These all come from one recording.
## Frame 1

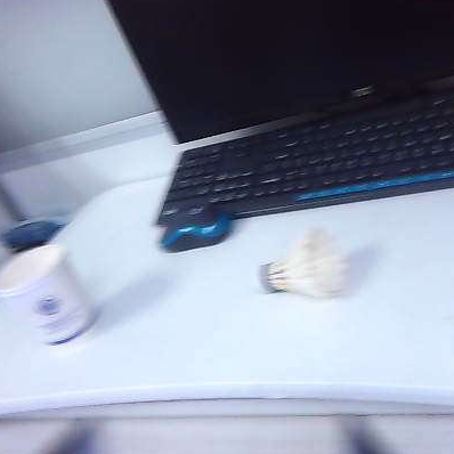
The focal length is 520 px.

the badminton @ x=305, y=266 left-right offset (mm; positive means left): -29
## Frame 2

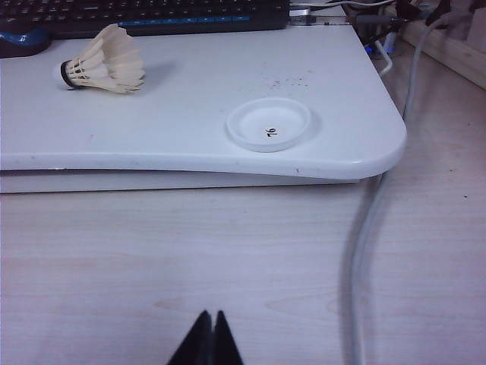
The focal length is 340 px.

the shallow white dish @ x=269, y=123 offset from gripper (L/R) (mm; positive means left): -23
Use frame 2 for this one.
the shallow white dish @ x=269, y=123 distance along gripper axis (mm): 210
